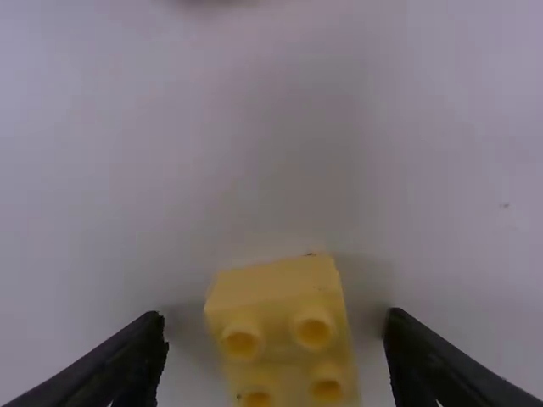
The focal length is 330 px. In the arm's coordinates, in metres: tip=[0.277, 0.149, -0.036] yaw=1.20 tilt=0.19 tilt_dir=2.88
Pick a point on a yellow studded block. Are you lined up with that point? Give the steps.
Yellow studded block: at (293, 326)
Where the gripper would land: (274, 329)
Gap right in the picture ≈ 0.005 m
Gap up in the picture ≈ 0.013 m
Picture right, in the arm's axes = (cos(yaw), sin(yaw)) = (cos(1.20), sin(1.20)) = (0.362, 0.932)
Picture up, in the arm's axes = (-sin(yaw), cos(yaw)) = (-0.932, 0.362)
Move = gap right × picture right + gap up × picture up = 0.005 × (0.362, 0.932) + 0.013 × (-0.932, 0.362) = (-0.010, 0.009) m
Goal = tip + move = (0.277, 0.149) + (-0.010, 0.009) = (0.267, 0.158) m
Length of the move = √((-0.010)² + 0.009²) = 0.013 m
Lined up (within 0.02 m)? 0.013 < 0.02, so yes
